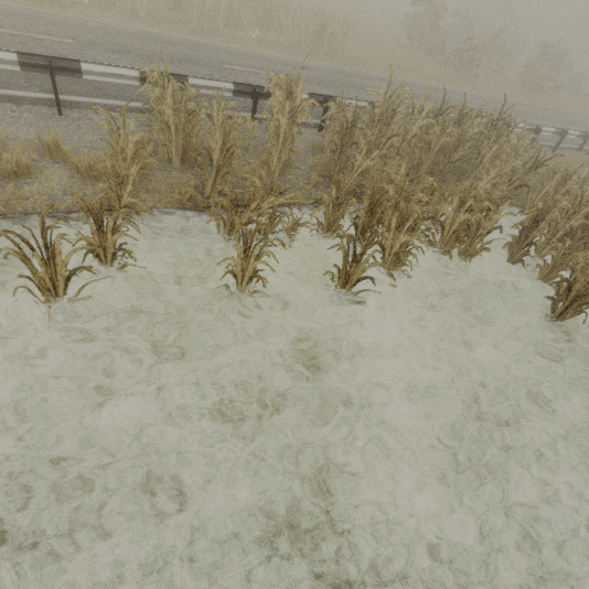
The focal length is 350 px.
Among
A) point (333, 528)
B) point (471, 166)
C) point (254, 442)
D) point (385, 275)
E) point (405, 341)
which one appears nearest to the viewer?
point (333, 528)

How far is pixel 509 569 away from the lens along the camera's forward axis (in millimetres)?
3685

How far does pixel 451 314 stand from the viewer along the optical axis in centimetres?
657

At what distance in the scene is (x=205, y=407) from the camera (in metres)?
4.34

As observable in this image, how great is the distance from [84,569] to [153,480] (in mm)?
841

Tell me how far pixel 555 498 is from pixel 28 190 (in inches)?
330

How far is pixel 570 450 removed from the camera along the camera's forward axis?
483 centimetres

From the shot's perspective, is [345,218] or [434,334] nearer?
[434,334]

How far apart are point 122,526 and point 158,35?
48.5 feet

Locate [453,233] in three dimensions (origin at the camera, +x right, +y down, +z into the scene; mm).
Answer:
(3110, -1176, 6831)

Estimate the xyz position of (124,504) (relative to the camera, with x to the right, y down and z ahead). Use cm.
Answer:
(-166, 206, 344)

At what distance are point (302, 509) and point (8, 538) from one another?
2.68m

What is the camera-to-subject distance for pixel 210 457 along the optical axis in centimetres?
393

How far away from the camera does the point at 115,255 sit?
4752 millimetres

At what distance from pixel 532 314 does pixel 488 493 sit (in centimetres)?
409

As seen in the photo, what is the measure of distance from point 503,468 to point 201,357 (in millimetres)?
4269

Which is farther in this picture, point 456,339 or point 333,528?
point 456,339

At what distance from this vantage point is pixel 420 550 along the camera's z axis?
3705 millimetres

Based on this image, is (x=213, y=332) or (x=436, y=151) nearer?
(x=213, y=332)

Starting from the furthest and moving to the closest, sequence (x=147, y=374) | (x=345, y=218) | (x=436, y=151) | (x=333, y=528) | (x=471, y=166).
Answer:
(x=471, y=166), (x=436, y=151), (x=345, y=218), (x=147, y=374), (x=333, y=528)

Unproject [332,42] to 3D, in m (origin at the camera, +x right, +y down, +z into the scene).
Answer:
(2.04, -13.24, 18.94)

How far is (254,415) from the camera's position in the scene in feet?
14.4
